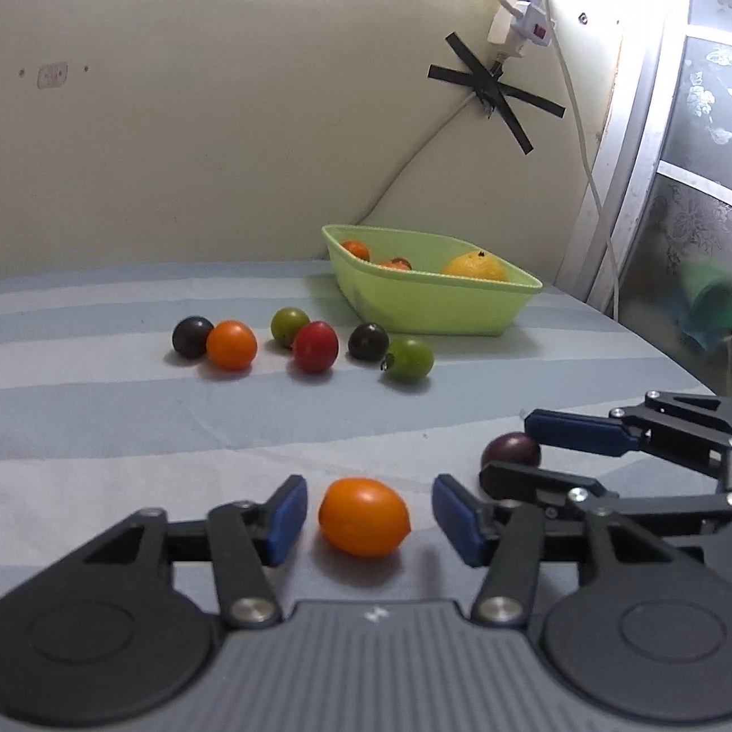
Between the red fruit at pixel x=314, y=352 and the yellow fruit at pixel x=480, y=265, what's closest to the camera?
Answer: The red fruit.
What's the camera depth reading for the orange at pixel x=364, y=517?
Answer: 132 millimeters.
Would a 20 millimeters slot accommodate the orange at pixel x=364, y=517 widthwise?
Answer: No.
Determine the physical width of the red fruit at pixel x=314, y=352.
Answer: 27 millimeters.
